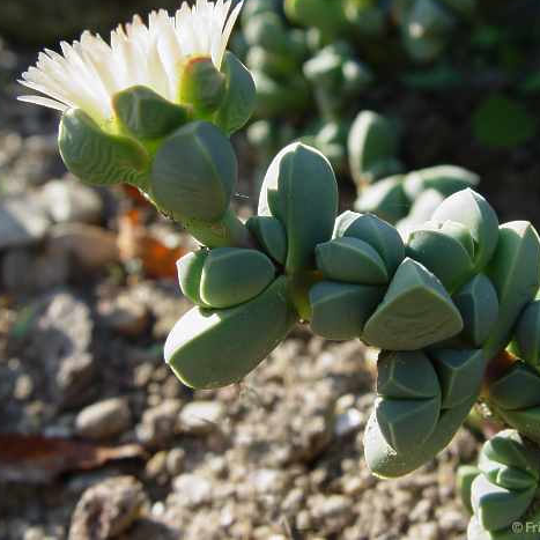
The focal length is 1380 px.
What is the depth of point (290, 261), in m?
0.19
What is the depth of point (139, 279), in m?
0.29
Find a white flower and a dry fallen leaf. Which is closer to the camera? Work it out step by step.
White flower: pixel (130, 57), depth ≈ 17.9 cm
Dry fallen leaf: pixel (28, 455), depth ≈ 25.5 cm
Compare the depths: 17.9 < 25.5
Answer: white flower
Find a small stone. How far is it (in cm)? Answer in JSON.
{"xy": [10, 223], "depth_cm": 29.9}
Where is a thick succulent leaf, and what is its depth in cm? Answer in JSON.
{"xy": [228, 339], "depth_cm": 18.4}
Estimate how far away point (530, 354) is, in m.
0.20
